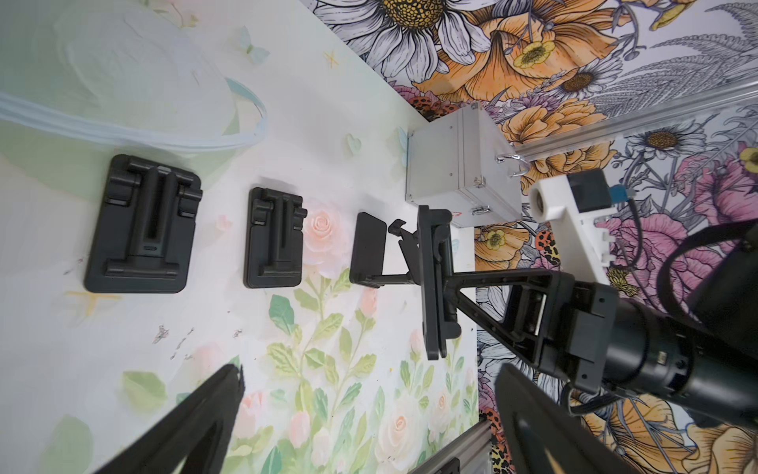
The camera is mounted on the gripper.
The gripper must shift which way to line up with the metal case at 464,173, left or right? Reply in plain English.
In the photo, the metal case at 464,173 is found to the right of the gripper.

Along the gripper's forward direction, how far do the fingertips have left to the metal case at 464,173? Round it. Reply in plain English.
Counting only the direction the gripper points, the metal case at 464,173 is ahead of the jaw tips by 0.41 meters.

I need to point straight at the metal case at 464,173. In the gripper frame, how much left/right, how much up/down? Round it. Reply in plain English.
In the end effector's frame, pointing the fingers straight at the metal case at 464,173 calls for a shift of 0.17 meters right and 0.05 meters down.

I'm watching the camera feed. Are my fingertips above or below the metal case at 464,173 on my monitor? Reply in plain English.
The fingertips appear below the metal case at 464,173 in the photo.

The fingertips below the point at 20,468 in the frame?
No.

